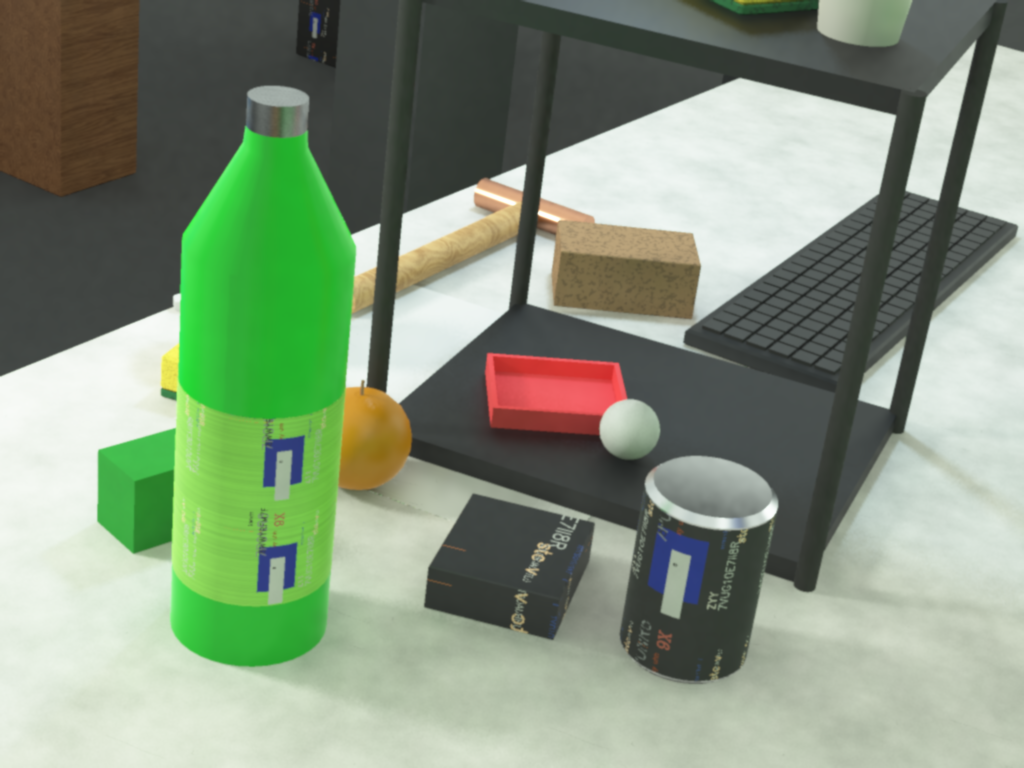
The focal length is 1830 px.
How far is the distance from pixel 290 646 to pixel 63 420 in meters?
0.297

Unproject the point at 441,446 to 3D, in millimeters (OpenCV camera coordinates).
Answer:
(-46, 41, 1207)

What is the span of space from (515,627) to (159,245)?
7.181 ft

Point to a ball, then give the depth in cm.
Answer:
(629,429), 119.5 cm

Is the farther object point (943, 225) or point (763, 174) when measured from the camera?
point (763, 174)

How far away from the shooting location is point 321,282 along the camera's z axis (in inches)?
35.64

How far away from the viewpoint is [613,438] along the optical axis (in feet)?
3.936

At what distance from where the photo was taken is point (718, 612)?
1005 millimetres

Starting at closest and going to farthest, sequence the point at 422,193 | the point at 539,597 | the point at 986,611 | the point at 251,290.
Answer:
the point at 251,290
the point at 539,597
the point at 986,611
the point at 422,193

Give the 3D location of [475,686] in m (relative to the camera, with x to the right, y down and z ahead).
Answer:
(-0.020, 0.166, 1.007)

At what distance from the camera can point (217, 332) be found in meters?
0.911

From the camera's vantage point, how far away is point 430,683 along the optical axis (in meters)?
1.004

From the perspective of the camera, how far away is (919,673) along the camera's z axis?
1.065 meters

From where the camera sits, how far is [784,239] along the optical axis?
5.375 feet

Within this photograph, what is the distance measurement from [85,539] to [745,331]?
55.8 centimetres

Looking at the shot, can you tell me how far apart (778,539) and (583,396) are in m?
0.200

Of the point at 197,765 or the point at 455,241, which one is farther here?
the point at 455,241

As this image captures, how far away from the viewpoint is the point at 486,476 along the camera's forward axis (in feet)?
3.939

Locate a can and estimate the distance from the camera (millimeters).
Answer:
(697, 569), 991 millimeters
